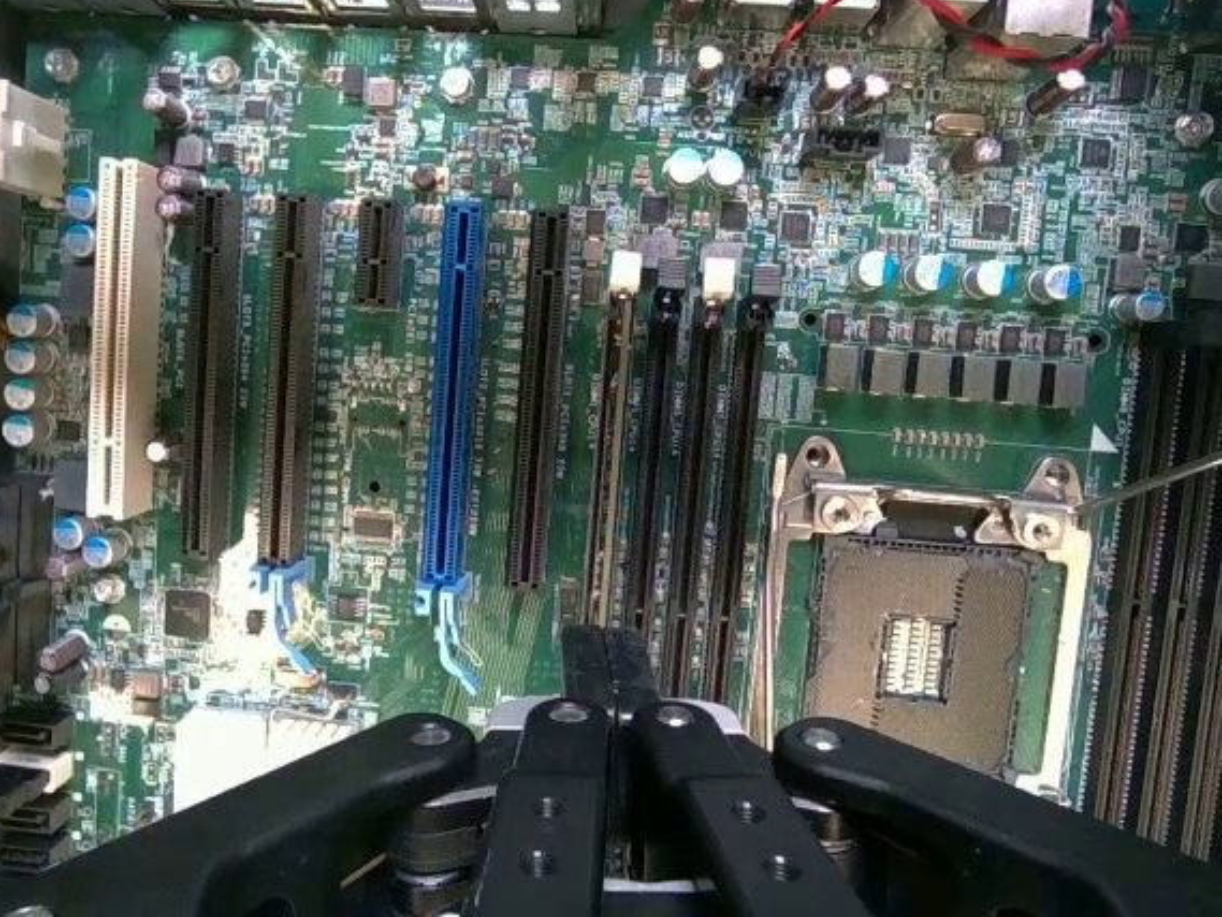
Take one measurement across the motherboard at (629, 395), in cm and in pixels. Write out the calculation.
Real size ≈ 27.0 cm
Edges: (15, 422), (1137, 373)
Apparent size = √((1137 - 15)² + (422 - 373)²) = 1123 px
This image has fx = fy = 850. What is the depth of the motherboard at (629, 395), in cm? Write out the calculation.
Distance from the camera = focal length × real size / apparent size = 850 × 27.0 / 1123 = 20.4 cm
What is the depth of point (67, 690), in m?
0.219
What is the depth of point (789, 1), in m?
0.180
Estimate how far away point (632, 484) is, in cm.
20.4
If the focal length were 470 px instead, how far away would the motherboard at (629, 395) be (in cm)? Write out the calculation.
Distance from the camera = focal length × real size / apparent size = 470 × 27.0 / 1123 = 11.3 cm
